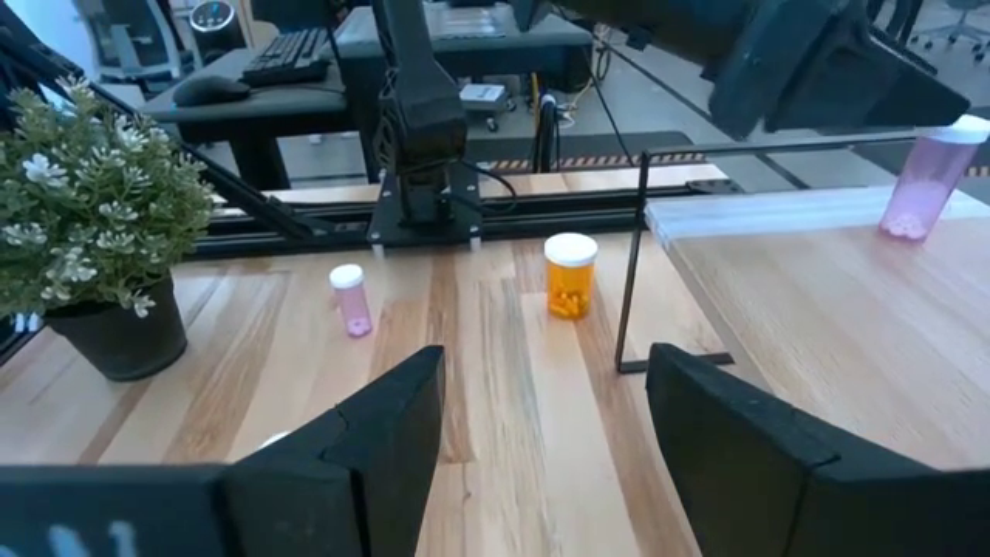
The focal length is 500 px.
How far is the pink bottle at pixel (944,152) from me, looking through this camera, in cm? Around 24 centimetres.
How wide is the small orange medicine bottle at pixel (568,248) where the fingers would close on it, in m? Around 0.04 metres.
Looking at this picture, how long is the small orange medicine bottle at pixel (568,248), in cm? Around 8 centimetres.
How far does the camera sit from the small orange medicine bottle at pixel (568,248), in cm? Around 43 centimetres.
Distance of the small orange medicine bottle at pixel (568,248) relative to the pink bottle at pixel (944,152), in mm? Around 250 millimetres.
